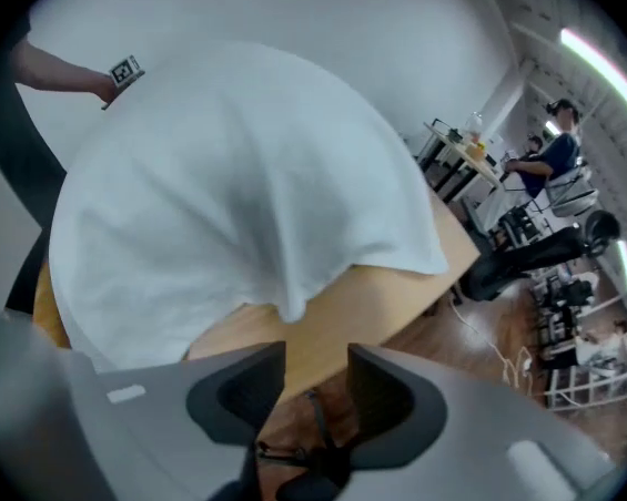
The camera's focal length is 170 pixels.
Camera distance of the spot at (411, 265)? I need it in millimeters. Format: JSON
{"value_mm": 215}
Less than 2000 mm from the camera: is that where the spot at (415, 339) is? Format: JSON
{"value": true}
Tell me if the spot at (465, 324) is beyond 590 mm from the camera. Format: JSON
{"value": true}
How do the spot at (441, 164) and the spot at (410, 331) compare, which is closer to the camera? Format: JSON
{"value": "spot at (410, 331)"}
